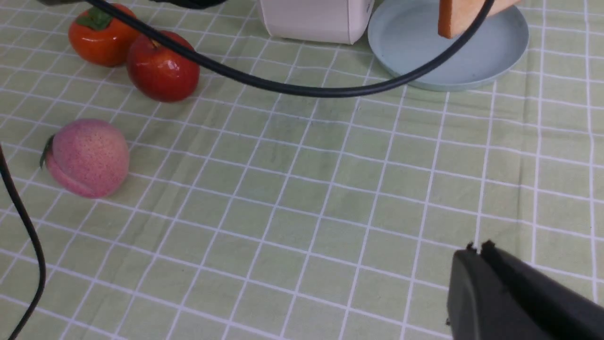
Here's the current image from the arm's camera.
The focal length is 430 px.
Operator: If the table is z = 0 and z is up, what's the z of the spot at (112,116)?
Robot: 0.000 m
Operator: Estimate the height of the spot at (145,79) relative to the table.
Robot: 0.055 m
